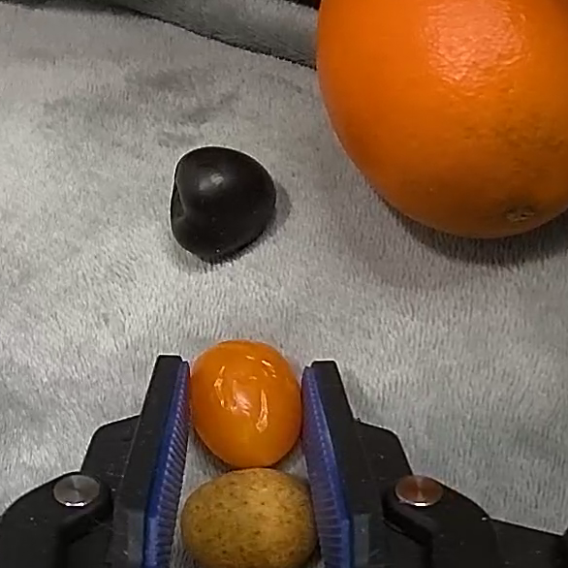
Question: If the dark fruit at pixel (225, 194) were shoved sideways into the orange at pixel (462, 53), which side of the dark fruit at pixel (225, 194) would take the hit, left or right, as the camera sees it?
Answer: right

Question: Photographed from the same distance, which would take up more pixels in the image, the orange at pixel (462, 53) or the dark fruit at pixel (225, 194)?
Answer: the orange

Question: If someone looked at this image through the back of the sheet, on which side of the orange at pixel (462, 53) would they see the dark fruit at pixel (225, 194), left or right?
Answer: right

Question: Which of the orange at pixel (462, 53) or the dark fruit at pixel (225, 194) sits with a smaller gap to the image's lower border?
Answer: the dark fruit

Question: The orange at pixel (462, 53) is bigger than the dark fruit at pixel (225, 194) in real life: true or false?
Answer: true

